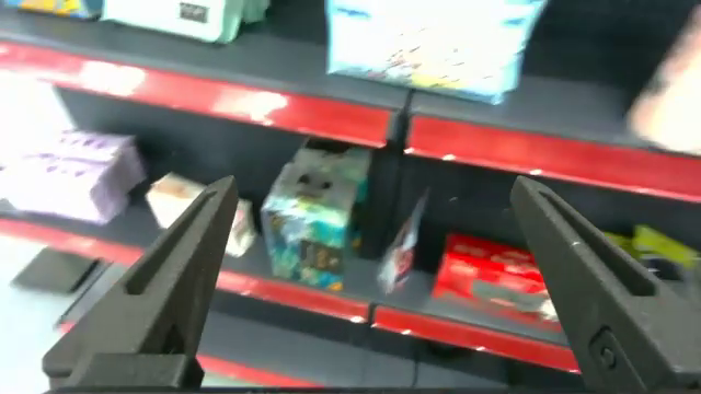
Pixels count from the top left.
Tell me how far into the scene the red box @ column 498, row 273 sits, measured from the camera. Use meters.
0.60
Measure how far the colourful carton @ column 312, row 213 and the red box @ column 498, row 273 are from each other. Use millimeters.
323
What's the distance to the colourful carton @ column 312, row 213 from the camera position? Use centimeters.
55
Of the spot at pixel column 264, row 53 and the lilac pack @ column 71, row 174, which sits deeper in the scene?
lilac pack @ column 71, row 174
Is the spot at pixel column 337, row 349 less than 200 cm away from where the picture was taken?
yes
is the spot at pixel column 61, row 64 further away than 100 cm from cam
no
